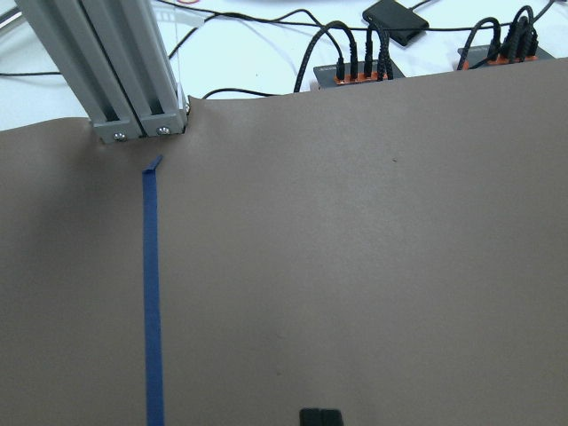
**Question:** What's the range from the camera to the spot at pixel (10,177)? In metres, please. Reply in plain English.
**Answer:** In this image, the depth of the spot at pixel (10,177) is roughly 0.31 m.

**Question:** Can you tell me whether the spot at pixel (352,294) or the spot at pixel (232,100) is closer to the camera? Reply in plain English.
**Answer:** Comparing the spot at pixel (352,294) and the spot at pixel (232,100), the smaller distance from the camera belongs to the spot at pixel (352,294).

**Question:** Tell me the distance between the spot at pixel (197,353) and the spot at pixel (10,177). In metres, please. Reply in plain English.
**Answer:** The 3D distance between the spot at pixel (197,353) and the spot at pixel (10,177) comes to 0.20 m.

